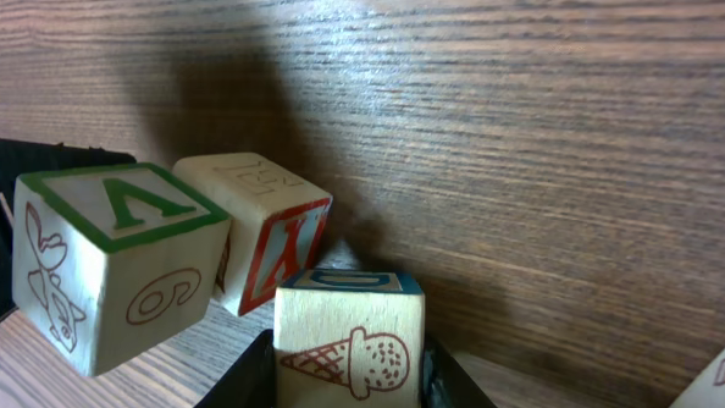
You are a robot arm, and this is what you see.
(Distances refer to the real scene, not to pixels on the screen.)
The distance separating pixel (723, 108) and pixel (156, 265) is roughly 0.107 metres.
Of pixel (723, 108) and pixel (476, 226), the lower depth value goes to pixel (723, 108).
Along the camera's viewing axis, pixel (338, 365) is 0.080 metres out.
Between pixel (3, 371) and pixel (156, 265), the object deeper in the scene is pixel (3, 371).
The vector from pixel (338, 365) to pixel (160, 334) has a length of 0.040 metres.
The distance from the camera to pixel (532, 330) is 0.093 metres.
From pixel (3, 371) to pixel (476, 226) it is 0.340 metres.
